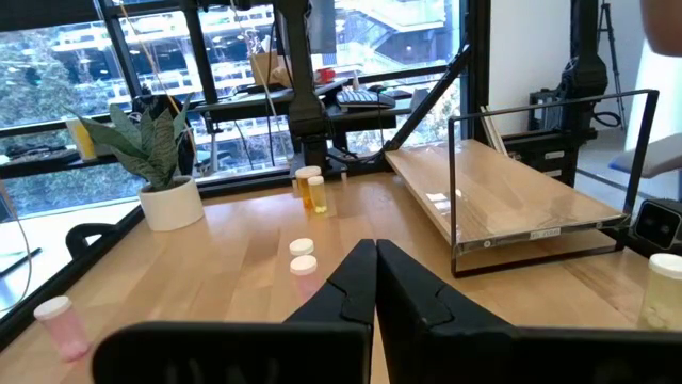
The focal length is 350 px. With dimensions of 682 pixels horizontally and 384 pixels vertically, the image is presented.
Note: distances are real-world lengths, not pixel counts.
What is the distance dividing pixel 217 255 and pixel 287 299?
0.169 meters

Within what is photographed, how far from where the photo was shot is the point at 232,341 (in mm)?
35

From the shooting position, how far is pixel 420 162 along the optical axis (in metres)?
0.639

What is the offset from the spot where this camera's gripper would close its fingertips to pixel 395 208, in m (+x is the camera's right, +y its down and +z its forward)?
(0.077, 0.002, 0.470)

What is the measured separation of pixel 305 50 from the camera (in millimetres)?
683

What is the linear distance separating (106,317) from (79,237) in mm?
259

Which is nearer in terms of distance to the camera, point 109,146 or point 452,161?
point 452,161

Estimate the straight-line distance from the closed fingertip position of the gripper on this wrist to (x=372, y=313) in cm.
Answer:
4.7

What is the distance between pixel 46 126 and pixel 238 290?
2.924m

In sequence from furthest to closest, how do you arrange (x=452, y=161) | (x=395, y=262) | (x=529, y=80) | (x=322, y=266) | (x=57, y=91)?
(x=529, y=80)
(x=57, y=91)
(x=322, y=266)
(x=452, y=161)
(x=395, y=262)

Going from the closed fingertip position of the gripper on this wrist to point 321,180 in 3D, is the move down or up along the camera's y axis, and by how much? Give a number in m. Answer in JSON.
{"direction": "up", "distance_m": 0.044}

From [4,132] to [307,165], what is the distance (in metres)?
2.876

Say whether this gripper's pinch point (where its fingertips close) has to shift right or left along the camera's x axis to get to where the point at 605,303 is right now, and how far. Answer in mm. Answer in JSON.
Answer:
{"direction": "right", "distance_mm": 238}

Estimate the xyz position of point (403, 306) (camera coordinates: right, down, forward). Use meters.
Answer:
(0.012, 0.023, 0.071)

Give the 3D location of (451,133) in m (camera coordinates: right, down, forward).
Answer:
(0.100, -0.058, 0.322)

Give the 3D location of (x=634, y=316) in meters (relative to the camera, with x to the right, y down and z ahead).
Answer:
(0.260, 0.108, 0.305)

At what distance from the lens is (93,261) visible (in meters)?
0.528

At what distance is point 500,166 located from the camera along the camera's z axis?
56.9cm

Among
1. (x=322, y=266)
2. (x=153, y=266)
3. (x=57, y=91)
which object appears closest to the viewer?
(x=322, y=266)

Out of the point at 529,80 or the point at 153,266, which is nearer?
the point at 153,266

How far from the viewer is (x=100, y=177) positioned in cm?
294.9

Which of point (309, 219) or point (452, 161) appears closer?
point (452, 161)

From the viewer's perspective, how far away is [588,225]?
1.242 feet

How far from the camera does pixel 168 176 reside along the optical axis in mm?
612

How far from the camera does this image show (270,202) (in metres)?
0.679

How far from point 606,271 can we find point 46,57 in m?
3.416

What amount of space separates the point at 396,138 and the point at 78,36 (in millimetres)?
2879
